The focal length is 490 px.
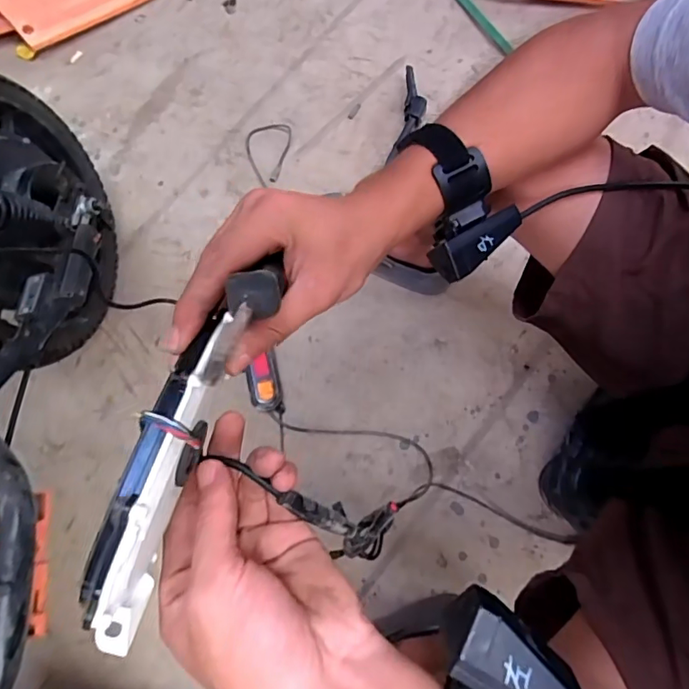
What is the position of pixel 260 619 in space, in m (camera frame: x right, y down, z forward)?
(-0.032, 0.110, 0.232)

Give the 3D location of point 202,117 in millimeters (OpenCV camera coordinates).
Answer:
(-269, -441, 922)

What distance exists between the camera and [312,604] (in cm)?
25.8

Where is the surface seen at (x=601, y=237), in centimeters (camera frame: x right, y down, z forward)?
(20.9, -8.7, 36.9)

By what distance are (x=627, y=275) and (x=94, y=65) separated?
1076 mm

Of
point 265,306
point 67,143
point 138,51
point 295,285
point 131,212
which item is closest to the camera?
point 265,306

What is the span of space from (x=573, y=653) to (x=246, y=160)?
836mm

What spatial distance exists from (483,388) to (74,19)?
3.549ft

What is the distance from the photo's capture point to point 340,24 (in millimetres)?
961

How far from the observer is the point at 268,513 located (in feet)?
0.960

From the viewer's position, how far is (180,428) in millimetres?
231

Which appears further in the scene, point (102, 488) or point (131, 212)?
point (131, 212)

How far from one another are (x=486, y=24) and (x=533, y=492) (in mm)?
916

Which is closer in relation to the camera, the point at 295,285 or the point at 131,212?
the point at 295,285

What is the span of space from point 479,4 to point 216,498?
1130 millimetres

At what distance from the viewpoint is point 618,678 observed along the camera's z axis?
304 mm

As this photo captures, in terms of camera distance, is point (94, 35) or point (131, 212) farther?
point (94, 35)

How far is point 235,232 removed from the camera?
24.6 centimetres

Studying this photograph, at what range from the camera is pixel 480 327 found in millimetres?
783

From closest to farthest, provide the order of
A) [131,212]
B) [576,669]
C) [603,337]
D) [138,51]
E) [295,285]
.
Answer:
[295,285] < [576,669] < [603,337] < [131,212] < [138,51]

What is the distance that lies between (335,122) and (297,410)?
0.530 metres

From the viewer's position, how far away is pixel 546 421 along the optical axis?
73.0cm

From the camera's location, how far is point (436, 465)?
73.8 centimetres
